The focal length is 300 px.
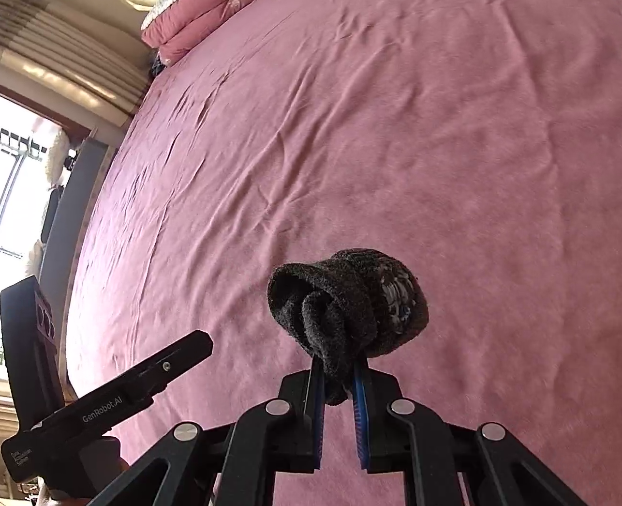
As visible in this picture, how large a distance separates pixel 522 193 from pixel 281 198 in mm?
261

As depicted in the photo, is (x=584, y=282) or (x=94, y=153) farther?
(x=94, y=153)

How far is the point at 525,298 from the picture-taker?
17.3 centimetres

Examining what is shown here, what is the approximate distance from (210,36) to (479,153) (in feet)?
4.47

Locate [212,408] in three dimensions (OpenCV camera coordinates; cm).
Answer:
(-12.6, 18.9, 31.7)

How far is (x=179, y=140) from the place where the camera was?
638mm

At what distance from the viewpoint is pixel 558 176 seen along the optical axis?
0.18 meters

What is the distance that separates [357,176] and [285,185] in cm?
9.6

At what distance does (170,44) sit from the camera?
1107mm

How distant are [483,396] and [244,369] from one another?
0.792 feet

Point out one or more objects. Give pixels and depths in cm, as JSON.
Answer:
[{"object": "pink bedspread", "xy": [434, 144], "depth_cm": 25.7}, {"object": "balled-up dark grey sock", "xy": [349, 306], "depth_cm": 9.5}]

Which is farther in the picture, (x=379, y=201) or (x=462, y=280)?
(x=379, y=201)

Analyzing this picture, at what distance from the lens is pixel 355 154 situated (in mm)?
309

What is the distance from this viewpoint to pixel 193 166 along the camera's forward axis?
528 millimetres

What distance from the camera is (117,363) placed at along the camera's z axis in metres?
0.52

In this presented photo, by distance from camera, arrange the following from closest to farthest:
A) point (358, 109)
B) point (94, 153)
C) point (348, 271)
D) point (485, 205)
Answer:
point (348, 271)
point (485, 205)
point (358, 109)
point (94, 153)

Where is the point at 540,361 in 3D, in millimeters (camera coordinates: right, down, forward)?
(160, 74, 152)

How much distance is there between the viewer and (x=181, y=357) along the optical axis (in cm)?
15.2
